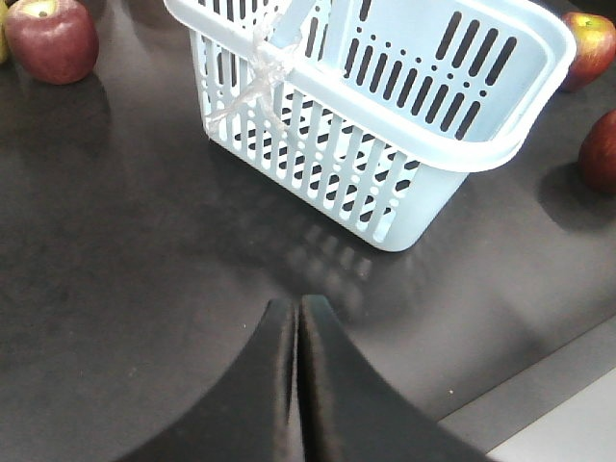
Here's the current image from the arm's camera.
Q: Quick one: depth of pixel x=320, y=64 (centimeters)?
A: 50.6 cm.
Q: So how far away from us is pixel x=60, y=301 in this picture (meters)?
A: 0.339 m.
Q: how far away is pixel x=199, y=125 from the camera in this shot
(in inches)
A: 18.2 in.
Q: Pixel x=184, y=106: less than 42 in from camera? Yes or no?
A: Yes.
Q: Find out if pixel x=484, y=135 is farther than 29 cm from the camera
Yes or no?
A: Yes.
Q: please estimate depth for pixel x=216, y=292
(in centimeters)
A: 35.8 cm.
